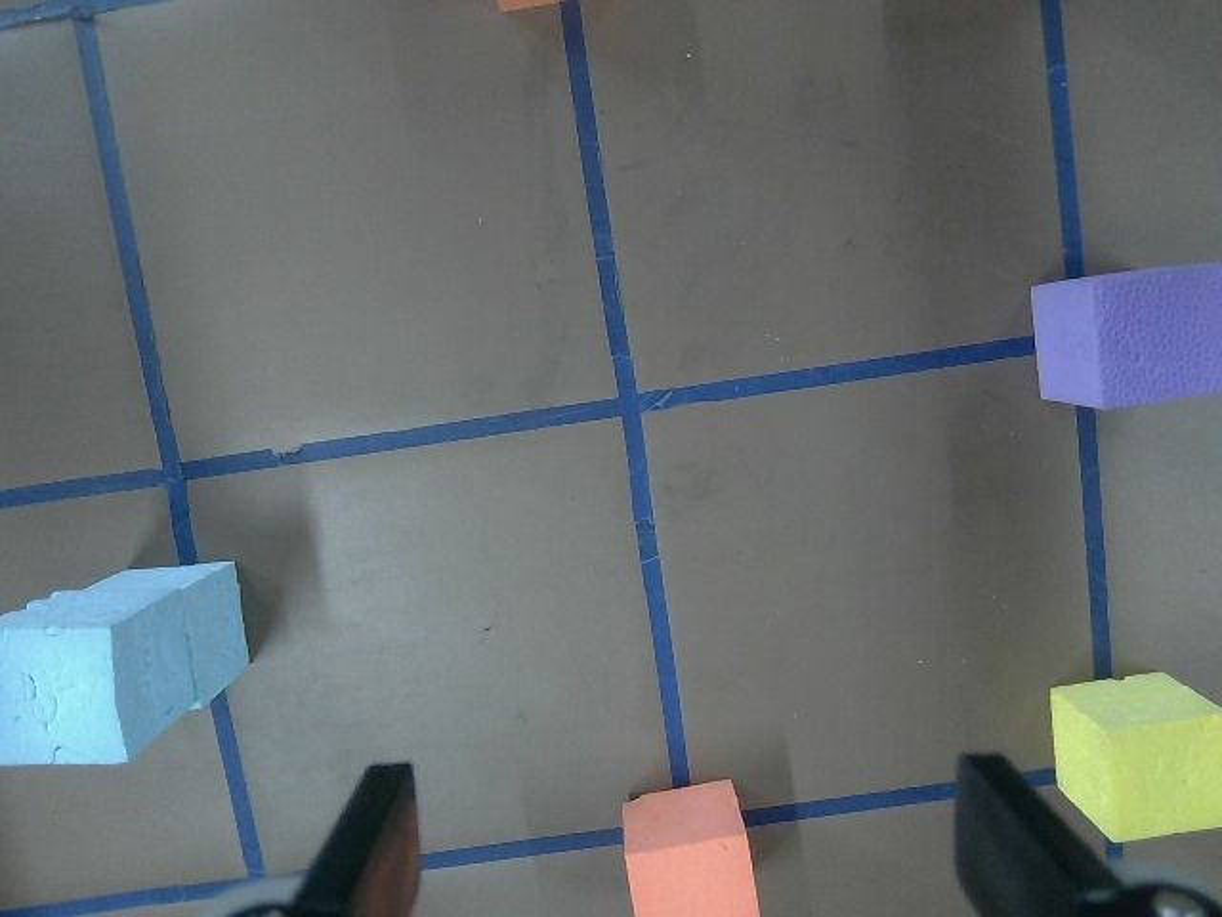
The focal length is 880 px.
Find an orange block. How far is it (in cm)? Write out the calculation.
Position in the image: (684, 835)
Endpoints: (627, 867), (747, 847)
Size in pixels = sqrt((747 - 627)**2 + (867 - 847)**2) = 122 px
Physical size ~ 6.0 cm
Depth = focal length * physical size / size in pixels = 880 * 6.0 / 122 = 43.3 cm
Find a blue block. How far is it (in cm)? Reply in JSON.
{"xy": [107, 660], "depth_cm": 36.4}
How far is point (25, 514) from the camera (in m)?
0.474
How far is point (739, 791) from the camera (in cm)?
49.4
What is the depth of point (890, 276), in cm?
45.6
